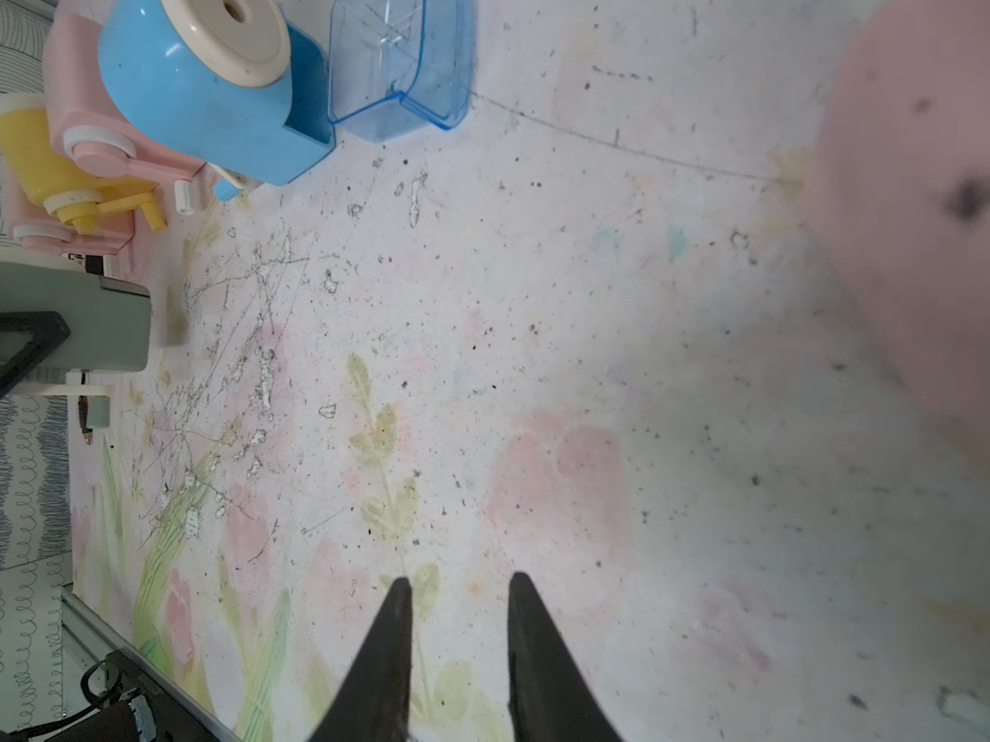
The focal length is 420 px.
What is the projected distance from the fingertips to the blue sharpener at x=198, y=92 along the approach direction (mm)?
Around 132 mm to go.
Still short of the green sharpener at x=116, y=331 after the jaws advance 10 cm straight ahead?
yes
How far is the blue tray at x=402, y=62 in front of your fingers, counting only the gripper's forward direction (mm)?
It's 165 mm.
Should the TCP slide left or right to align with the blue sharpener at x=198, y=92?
It's left for the blue sharpener at x=198, y=92.
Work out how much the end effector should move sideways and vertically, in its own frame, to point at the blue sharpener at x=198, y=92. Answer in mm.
Go 105 mm to the left and 103 mm up.
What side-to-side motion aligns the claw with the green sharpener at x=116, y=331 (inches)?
Just about 8.9 in to the left.
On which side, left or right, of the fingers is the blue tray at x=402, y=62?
I'd say left.
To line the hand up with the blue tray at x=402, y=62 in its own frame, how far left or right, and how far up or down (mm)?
To center the blue tray at x=402, y=62 on the tool axis, the gripper moves 26 mm to the left and 117 mm up.
